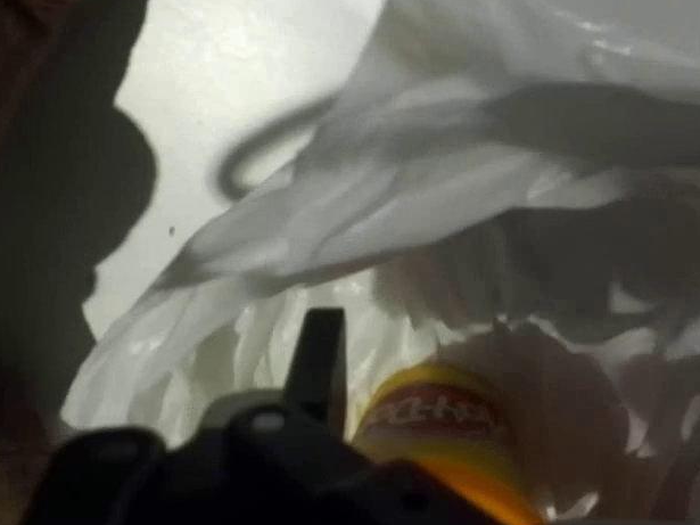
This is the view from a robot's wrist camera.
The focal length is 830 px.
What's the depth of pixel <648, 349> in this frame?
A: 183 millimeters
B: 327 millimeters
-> A
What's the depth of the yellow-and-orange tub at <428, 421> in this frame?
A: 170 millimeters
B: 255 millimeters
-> A
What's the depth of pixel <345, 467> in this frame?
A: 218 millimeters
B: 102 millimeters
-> B
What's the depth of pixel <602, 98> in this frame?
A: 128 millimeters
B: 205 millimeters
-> A
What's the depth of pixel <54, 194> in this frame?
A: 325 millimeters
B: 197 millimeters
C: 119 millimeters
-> B
